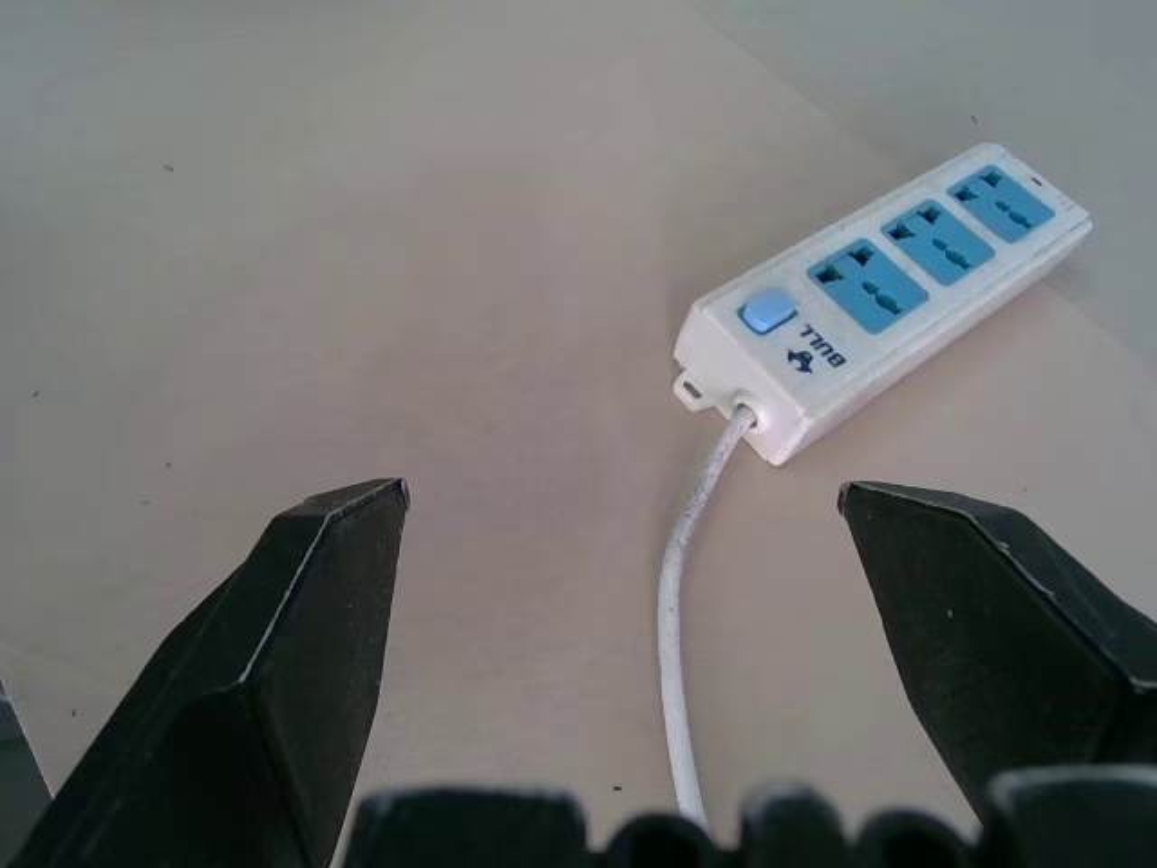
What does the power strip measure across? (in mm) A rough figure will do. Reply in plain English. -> About 58 millimeters across.
